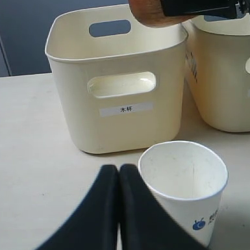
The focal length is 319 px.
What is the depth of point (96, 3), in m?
0.998
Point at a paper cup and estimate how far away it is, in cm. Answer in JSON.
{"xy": [184, 186], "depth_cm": 32.4}
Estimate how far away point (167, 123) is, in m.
0.442
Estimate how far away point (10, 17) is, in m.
1.017
